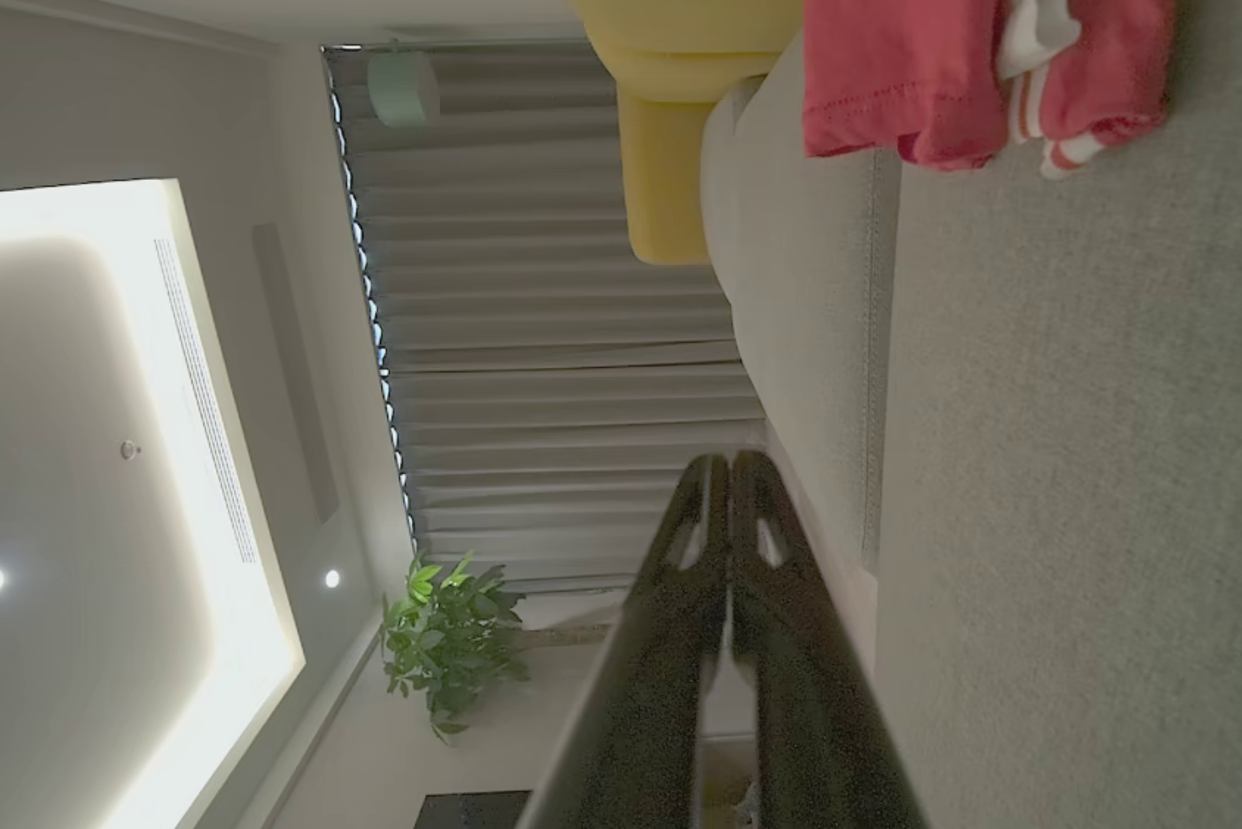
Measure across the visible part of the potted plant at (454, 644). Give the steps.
Actual size ≈ 73.9 cm
Endpoints: (450, 570), (459, 730)
Size in the image = √((459 − 450)² + (730 − 570)²) = 160 px
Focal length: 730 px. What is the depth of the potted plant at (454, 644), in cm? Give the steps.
Depth = focal length × actual size / size in the image = 730 × 73.9 / 160 = 337.2 cm
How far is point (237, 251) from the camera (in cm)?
306.6
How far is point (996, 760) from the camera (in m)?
0.246
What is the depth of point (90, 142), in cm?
230.4
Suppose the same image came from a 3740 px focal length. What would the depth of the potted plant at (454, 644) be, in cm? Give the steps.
Depth = focal length × actual size / size in the image = 3740 × 73.9 / 160 = 1727.4 cm
